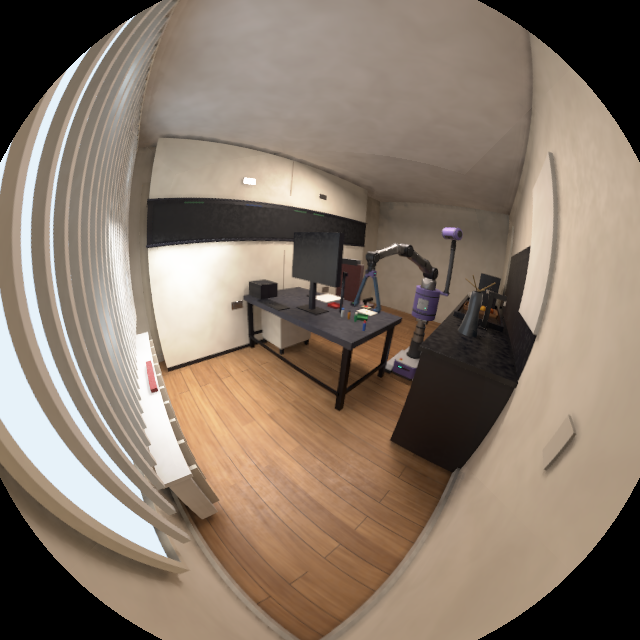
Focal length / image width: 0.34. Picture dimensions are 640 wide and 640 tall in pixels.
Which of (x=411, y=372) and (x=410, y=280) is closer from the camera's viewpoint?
(x=411, y=372)

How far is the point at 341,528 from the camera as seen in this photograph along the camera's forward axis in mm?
841

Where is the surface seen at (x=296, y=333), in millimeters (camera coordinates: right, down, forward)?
(-316, 181, 2871)

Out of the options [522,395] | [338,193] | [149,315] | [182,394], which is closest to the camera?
[522,395]

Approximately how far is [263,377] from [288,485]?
1.323 m

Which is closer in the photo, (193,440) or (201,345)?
(193,440)

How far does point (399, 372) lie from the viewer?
7.754 feet

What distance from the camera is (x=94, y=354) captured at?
0.319 metres

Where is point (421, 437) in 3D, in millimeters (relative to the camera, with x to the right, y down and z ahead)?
(752, 870, 1304)

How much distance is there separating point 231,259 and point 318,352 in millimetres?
1673

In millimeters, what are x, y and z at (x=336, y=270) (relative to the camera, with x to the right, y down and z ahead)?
(145, -434, 1846)

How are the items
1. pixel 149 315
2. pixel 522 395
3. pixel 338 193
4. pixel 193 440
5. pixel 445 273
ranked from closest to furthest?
1. pixel 522 395
2. pixel 193 440
3. pixel 149 315
4. pixel 338 193
5. pixel 445 273

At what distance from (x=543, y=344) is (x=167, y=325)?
3.054 m

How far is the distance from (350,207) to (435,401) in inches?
139.58

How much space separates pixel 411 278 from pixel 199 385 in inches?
188.23

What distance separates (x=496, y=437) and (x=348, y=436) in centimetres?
115.1

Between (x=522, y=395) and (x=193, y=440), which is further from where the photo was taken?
(x=193, y=440)

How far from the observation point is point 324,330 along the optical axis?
1739mm

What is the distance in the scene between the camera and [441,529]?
0.591 metres

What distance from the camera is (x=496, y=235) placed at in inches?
122.72

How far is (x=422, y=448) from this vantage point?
1307 millimetres

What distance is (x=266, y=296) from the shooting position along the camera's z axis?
8.253 feet

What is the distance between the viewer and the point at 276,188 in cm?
244.8
